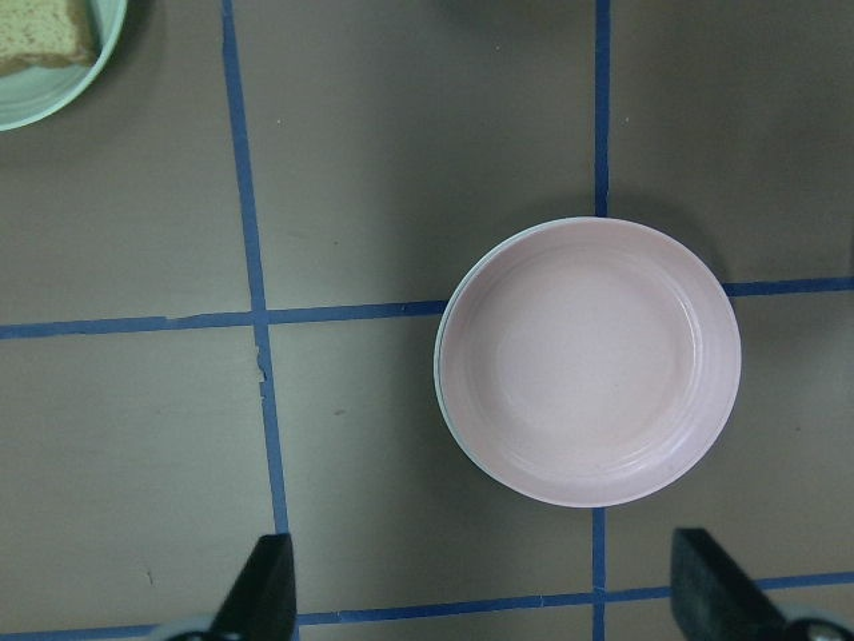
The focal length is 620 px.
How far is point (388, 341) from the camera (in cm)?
44.5
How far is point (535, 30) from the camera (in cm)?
40.7
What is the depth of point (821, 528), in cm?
48.8
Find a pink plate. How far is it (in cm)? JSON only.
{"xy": [589, 363], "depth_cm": 44.7}
